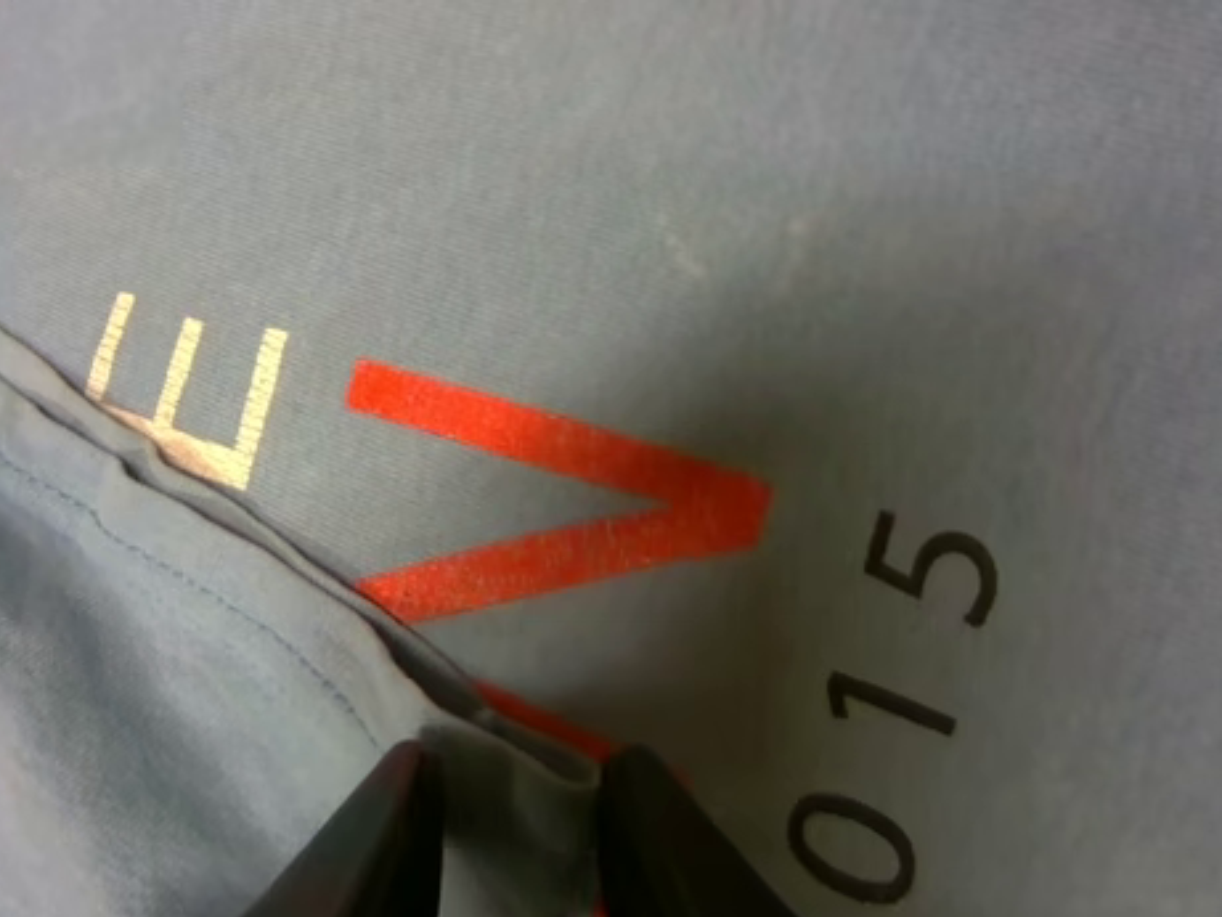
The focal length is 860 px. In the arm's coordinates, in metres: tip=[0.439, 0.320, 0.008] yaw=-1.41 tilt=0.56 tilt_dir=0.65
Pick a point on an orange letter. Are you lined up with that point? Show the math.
Orange letter: at (592, 552)
Where the gripper would land: (533, 771)
Gap right in the image ≈ 0.006 m
Gap up in the image ≈ 0.025 m
Image right, in the arm's axes = (cos(yaw), sin(yaw)) = (cos(-1.41), sin(-1.41)) = (0.160, -0.987)
Image up, in the arm's axes = (-sin(yaw), cos(yaw)) = (0.987, 0.160)
Move = gap right × image right + gap up × image up = 0.006 × (0.160, -0.987) + 0.025 × (0.987, 0.160) = (0.026, -0.002) m
Goal = tip + move = (0.439, 0.320) + (0.026, -0.002) = (0.465, 0.318) m
Length of the move = √(0.026² + (-0.002)²) = 0.026 m
Lined up (within 0.02 m)? 0.026 ≥ 0.02, so no
